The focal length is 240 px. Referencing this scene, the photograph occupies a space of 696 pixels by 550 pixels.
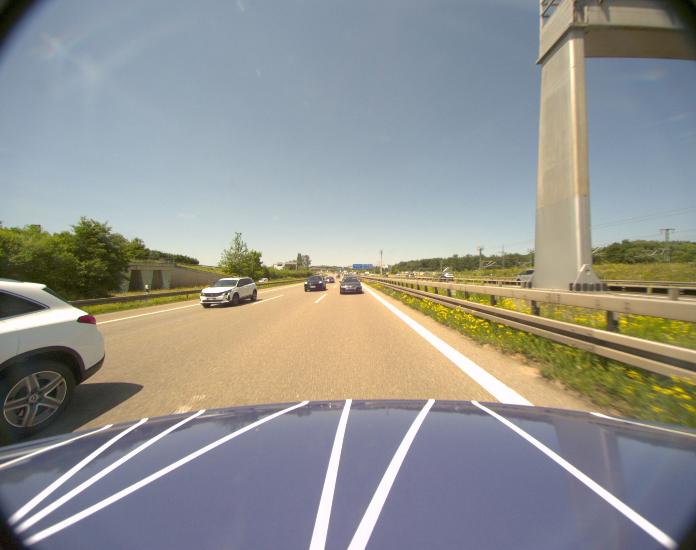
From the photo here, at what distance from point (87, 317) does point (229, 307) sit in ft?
38.1

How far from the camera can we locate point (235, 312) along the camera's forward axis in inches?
475

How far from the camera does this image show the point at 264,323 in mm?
8750

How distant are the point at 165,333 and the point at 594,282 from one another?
11.4m

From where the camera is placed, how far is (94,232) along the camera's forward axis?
71.4 feet

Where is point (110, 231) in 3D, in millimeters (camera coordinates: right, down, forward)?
(-22461, -4298, 22980)

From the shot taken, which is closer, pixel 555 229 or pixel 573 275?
pixel 573 275

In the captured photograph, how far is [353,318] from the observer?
9.47 meters

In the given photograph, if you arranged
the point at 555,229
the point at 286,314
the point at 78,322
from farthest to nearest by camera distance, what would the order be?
the point at 286,314 → the point at 555,229 → the point at 78,322

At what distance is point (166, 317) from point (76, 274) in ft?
53.2

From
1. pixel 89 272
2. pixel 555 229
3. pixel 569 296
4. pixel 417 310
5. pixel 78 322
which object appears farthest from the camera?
pixel 89 272

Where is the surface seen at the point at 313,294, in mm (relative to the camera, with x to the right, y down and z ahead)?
(-3205, 1496, 21591)

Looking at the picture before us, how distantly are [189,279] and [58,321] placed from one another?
69704mm

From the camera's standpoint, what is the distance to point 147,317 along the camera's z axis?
1149cm

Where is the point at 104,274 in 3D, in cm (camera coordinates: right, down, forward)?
(-2095, -25, 2094)

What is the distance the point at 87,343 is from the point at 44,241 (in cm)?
2707

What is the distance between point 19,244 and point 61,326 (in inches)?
956

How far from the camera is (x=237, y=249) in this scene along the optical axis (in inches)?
1776

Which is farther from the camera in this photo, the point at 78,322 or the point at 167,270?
the point at 167,270

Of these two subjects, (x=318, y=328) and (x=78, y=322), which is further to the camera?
(x=318, y=328)

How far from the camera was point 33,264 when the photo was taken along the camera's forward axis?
62.2 feet

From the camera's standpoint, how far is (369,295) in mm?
19069

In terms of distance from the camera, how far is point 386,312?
10670 mm
